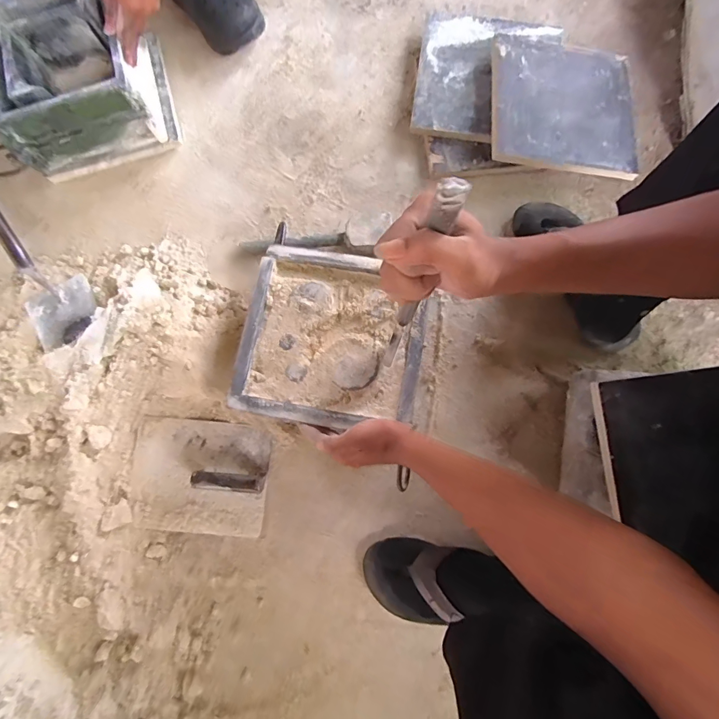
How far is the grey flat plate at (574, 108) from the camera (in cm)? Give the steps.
Edge pixels: (491, 108), (632, 108)
True span ≈ 24.3 cm
Span in pixels = 632 - 491 = 141 px
Focal length ≈ 410 px
Depth = focal length × true span / span in pixels = 410 × 24.3 / 141 = 70.7 cm
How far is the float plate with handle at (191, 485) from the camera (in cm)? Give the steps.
Edge pixels: (129, 477), (267, 477)
True span ≈ 20.8 cm
Span in pixels = 267 - 129 = 138 px
Depth = focal length × true span / span in pixels = 410 × 20.8 / 138 = 61.8 cm
